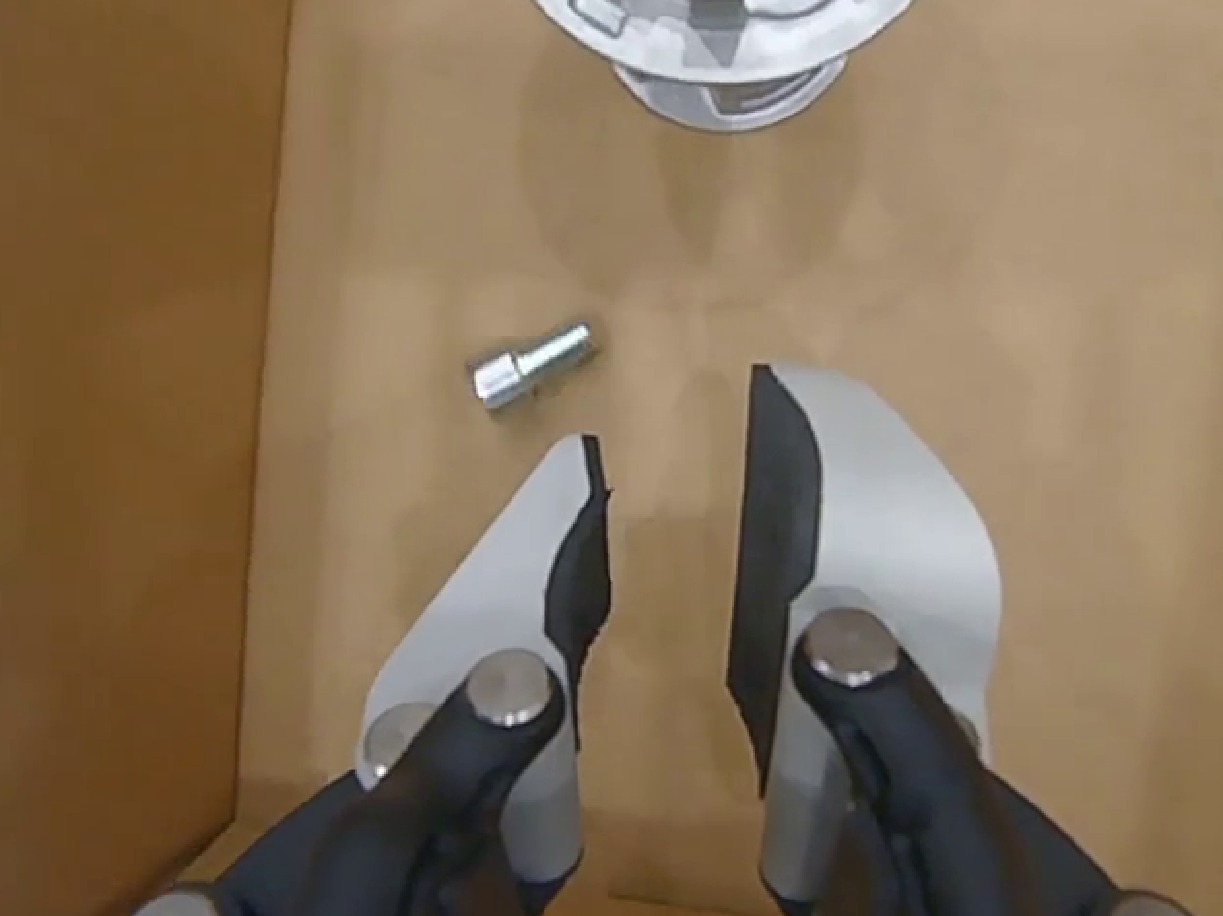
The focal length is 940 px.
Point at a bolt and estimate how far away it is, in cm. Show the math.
Location: (532, 371)
Edges: (473, 393), (593, 333)
Apparent size = sqrt((593 - 473)**2 + (393 - 333)**2) = 134 px
True size ~ 2.3 cm
Depth = focal length * true size / apparent size = 940 * 2.3 / 134 = 16.1 cm
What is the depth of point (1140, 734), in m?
0.179
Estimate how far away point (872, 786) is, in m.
0.078
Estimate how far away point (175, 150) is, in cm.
13.9
